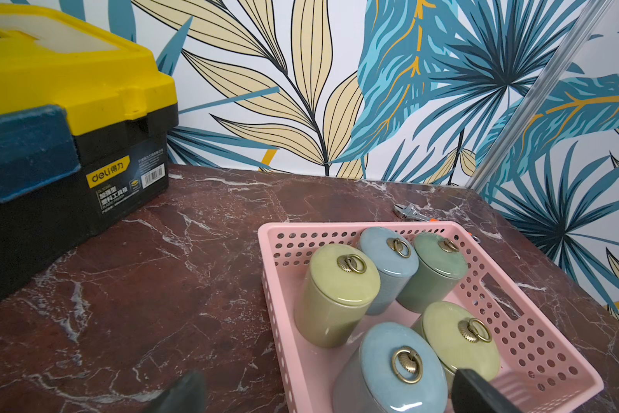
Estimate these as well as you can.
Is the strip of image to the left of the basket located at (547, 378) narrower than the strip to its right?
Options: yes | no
no

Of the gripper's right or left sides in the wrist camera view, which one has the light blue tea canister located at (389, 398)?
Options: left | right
right

